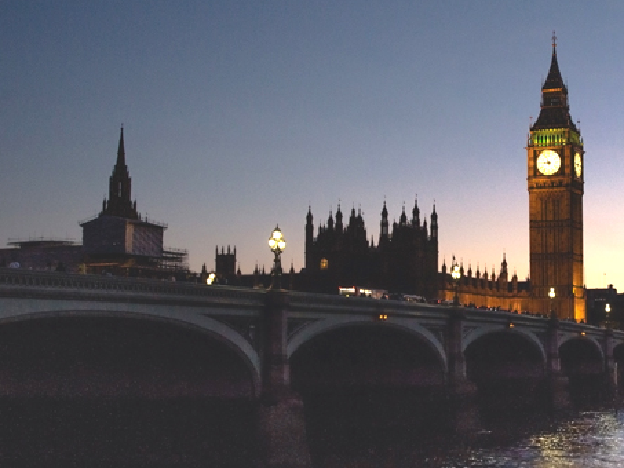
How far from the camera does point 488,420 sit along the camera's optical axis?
246 feet

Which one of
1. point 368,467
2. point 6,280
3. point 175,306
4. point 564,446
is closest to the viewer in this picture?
point 6,280

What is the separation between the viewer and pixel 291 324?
48.4 m

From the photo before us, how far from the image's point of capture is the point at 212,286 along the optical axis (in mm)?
42133

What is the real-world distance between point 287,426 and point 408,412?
21616mm

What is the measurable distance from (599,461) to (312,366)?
18.2 m

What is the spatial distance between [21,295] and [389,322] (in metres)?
26.3

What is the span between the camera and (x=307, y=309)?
49249mm

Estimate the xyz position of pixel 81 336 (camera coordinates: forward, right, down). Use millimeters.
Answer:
(41250, -7843, 3508)

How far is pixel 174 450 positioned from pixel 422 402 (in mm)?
23420

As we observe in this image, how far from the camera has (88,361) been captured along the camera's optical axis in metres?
44.8

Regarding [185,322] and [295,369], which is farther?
[295,369]

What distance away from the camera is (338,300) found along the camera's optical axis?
170 feet

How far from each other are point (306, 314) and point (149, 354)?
7.22 m

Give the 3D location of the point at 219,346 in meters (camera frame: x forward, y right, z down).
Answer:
(44.14, -3.38, 4.13)

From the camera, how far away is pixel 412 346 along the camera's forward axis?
6476 cm

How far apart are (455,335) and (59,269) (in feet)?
102

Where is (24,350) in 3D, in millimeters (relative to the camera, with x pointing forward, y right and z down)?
(42501, -10089, 4089)

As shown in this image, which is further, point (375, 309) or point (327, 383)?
point (327, 383)

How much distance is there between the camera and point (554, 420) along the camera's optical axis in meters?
76.4

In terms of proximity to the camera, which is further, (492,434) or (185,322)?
(492,434)

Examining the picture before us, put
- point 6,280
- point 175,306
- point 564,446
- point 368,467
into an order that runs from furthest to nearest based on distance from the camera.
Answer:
point 564,446
point 368,467
point 175,306
point 6,280

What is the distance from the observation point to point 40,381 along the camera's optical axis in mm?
44660
